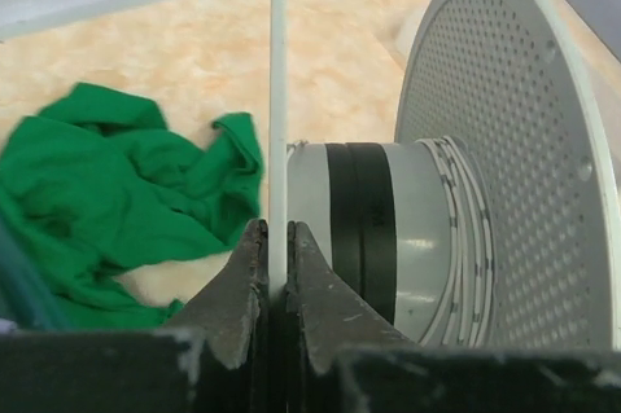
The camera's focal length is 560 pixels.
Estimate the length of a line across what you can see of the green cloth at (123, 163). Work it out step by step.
Physical span ≈ 18.8 cm
Opposite edges: (73, 87), (187, 259)
Span in the image = √((187 - 73)² + (259 - 87)²) = 206 px
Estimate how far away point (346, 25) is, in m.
0.68
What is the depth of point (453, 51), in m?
0.18
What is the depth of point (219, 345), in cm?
7.1
